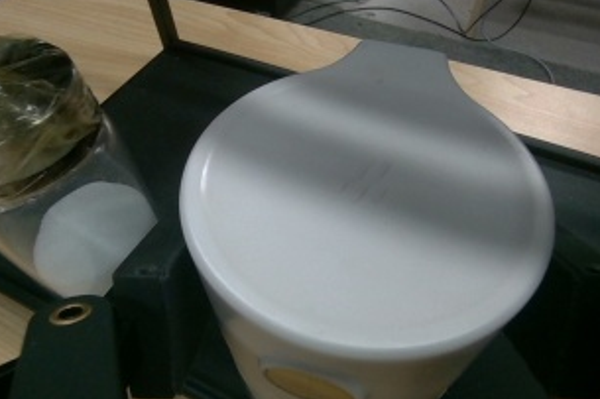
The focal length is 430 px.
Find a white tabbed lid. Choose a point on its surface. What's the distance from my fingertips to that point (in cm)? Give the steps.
Where the fingertips would meet: pixel (345, 223), depth ≈ 11.2 cm
White tabbed lid: pixel (366, 207), depth ≈ 5.5 cm
Forward = object depth - fingertip depth = 5.5 - 11.2 = -5.7 cm
Right of the fingertips ≈ -0.2 cm
Down from the fingertips ≈ -0.5 cm
Total distance = sqrt(forward^2 + right^2 + down^2) = sqrt((-5.7)^2 + (-0.2)^2 + (-0.5)^2) = 5.7 cm
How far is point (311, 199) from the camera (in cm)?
5.6
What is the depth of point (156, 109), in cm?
27.7
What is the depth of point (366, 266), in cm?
5.0
